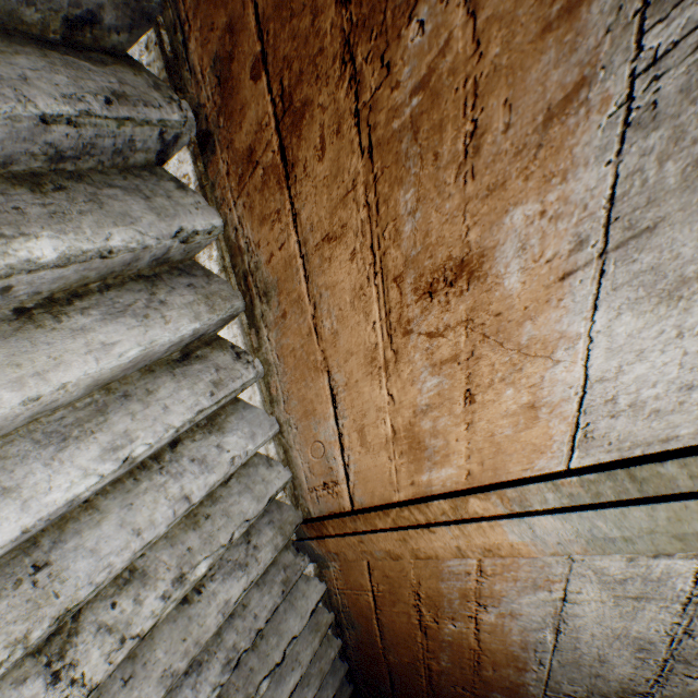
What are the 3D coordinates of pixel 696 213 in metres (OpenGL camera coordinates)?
(0.62, 0.24, -0.62)

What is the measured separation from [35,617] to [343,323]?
46.3 inches

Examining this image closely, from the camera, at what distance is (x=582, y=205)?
0.70 metres

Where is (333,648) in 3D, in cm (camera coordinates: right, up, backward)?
(-10, -199, -231)

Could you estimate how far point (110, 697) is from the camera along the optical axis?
3.92 feet

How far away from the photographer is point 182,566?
4.35 ft

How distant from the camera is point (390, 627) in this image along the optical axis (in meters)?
1.91

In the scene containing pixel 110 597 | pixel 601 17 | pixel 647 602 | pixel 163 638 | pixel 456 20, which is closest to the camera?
pixel 601 17

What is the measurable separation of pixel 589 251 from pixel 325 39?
2.53 feet

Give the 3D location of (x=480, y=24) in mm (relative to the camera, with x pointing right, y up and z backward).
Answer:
(251, 620, -667)

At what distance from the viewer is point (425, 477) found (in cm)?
127

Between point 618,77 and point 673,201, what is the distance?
24cm

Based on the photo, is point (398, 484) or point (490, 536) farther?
point (398, 484)

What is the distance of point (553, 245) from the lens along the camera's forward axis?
2.48ft

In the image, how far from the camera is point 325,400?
1386 millimetres

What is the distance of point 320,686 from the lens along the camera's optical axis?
7.24 ft

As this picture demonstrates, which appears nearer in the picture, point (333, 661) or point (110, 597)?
point (110, 597)

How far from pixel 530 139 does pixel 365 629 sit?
8.33ft

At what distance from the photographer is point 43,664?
1025 millimetres

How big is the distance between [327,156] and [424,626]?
6.83 feet

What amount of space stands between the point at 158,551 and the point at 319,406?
0.79 metres

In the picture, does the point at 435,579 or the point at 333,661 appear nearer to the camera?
the point at 435,579

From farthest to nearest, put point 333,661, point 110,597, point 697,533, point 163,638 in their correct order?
point 333,661 > point 163,638 > point 110,597 > point 697,533
